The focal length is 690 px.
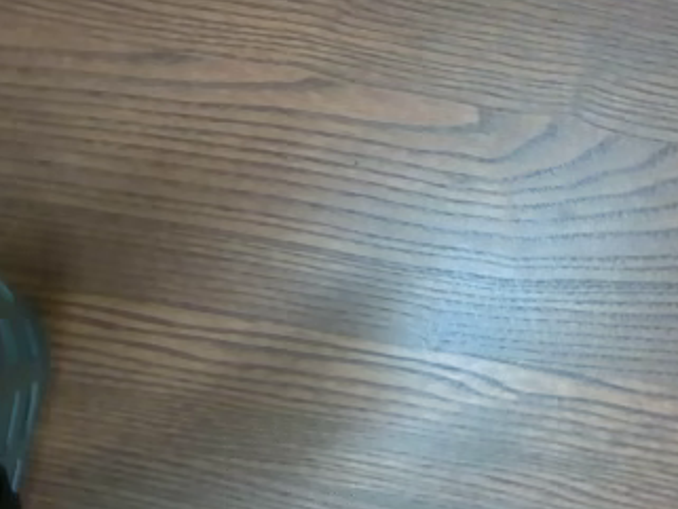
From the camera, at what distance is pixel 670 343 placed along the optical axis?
33.7cm

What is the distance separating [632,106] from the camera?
34.3 cm

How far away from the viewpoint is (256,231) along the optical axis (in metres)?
0.336

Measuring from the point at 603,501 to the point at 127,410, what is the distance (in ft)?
0.773

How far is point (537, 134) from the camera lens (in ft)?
1.119

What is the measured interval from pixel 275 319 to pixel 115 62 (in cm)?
14.9

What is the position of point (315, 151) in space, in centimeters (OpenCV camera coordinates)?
(-1.1, -5.1, 33.9)

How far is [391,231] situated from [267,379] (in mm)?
94

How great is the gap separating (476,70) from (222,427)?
0.706 ft

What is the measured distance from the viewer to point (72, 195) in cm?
33.6

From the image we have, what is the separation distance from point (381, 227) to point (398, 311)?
4.2 cm

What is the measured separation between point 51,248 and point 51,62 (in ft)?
0.299

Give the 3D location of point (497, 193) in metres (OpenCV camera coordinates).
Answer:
(0.079, -0.030, 0.339)

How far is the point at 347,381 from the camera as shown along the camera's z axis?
333 mm

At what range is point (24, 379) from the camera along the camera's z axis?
0.277 m

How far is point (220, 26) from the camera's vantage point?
34.2 centimetres

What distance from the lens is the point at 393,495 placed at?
33.0 cm

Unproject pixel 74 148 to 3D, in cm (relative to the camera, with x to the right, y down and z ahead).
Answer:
(-12.8, -5.1, 33.7)
